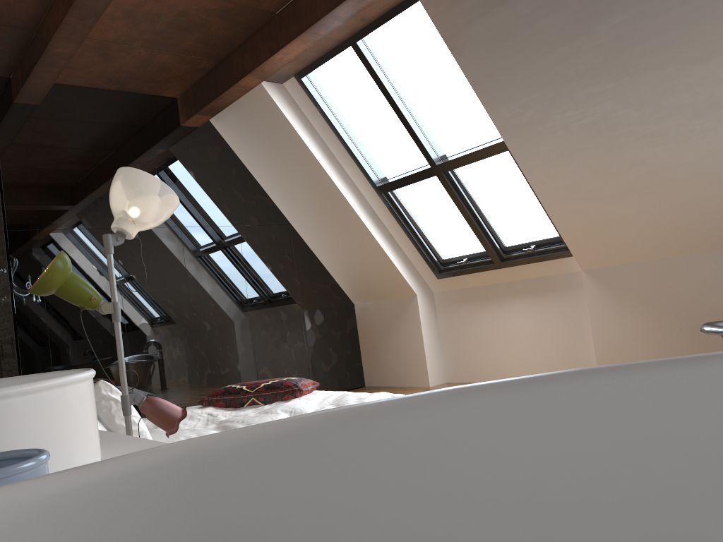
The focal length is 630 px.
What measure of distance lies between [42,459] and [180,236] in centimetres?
626

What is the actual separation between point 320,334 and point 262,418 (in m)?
3.86

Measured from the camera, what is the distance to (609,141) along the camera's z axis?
4.35 meters

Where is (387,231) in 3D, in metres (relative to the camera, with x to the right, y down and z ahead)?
(0.27, -0.42, 6.65)

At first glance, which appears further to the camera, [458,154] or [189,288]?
[189,288]

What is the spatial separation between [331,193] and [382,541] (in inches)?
248

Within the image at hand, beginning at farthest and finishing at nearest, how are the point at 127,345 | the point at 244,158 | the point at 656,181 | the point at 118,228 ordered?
1. the point at 244,158
2. the point at 127,345
3. the point at 656,181
4. the point at 118,228

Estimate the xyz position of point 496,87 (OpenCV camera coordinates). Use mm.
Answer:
(977, -1331, 4550)

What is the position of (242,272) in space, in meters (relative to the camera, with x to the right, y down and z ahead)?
(-1.28, 0.01, 6.72)

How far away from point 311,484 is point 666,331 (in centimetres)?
516

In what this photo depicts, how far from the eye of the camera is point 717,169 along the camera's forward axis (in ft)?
13.3

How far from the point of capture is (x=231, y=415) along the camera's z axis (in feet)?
12.9

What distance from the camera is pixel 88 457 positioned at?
2.54 ft

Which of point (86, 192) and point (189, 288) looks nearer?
point (86, 192)

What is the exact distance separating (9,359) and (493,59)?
3.61 meters

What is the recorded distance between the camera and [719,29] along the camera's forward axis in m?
3.53

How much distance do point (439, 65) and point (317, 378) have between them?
3.76 m

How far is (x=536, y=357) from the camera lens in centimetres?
599

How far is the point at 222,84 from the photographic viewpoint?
5760mm

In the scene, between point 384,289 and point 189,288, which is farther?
point 384,289

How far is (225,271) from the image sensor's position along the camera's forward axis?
660 centimetres

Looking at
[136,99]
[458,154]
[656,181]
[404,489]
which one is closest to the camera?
[404,489]

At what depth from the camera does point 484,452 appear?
0.68 ft
